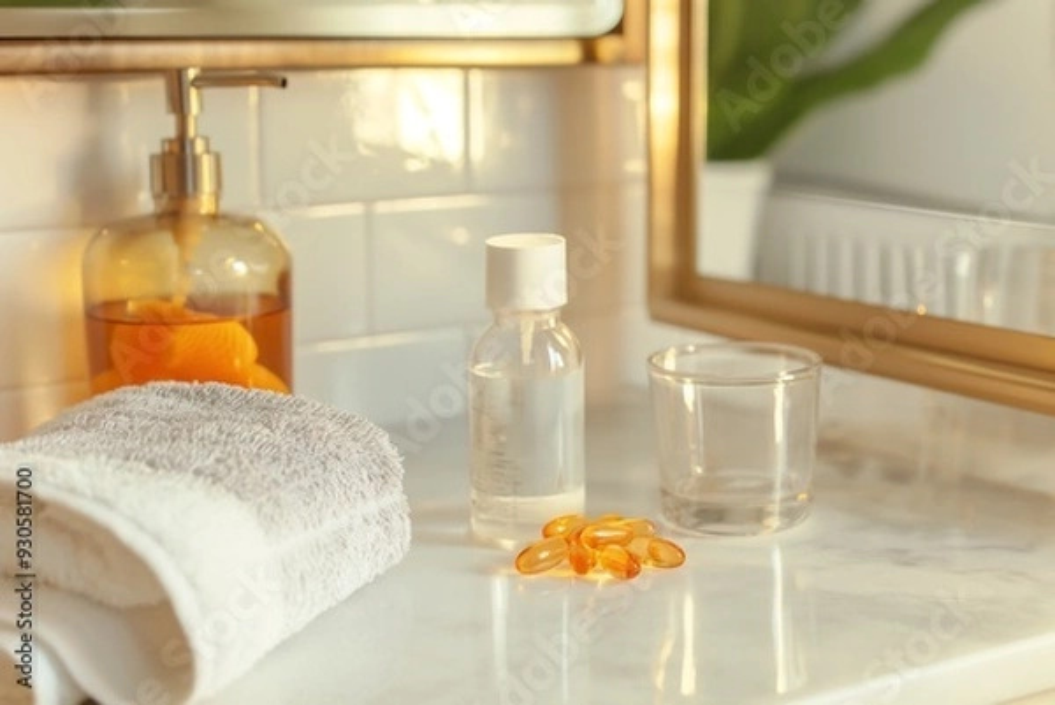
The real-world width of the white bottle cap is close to 0.030 meters.
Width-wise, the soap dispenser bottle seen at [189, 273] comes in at 0.084 meters.
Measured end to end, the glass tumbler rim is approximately 0.071 meters.
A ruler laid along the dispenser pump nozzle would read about 0.058 meters.
